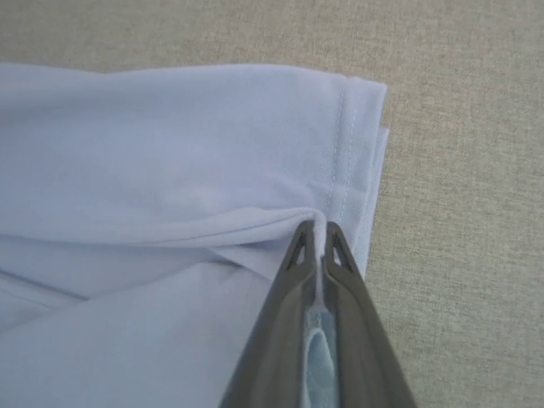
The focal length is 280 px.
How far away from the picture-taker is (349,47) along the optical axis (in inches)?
5.82

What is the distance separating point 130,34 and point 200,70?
67 mm

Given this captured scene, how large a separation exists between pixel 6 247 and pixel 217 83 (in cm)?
13.0

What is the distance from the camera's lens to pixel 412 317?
11.7cm

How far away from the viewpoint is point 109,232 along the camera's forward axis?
0.454 feet

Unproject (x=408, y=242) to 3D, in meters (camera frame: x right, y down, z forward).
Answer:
(0.063, 0.018, 0.122)

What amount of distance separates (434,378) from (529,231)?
0.080 meters

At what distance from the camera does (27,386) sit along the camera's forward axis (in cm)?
13.1

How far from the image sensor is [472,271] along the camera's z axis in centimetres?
11.6

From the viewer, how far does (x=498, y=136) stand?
125mm

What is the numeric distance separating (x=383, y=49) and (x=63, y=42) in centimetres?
18.9

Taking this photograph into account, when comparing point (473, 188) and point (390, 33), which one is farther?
point (390, 33)

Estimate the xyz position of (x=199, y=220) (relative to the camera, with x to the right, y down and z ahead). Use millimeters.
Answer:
(-32, 8, 132)

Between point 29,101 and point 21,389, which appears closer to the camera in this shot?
point 21,389

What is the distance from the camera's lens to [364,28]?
5.91 inches

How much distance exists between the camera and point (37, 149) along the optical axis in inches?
5.98
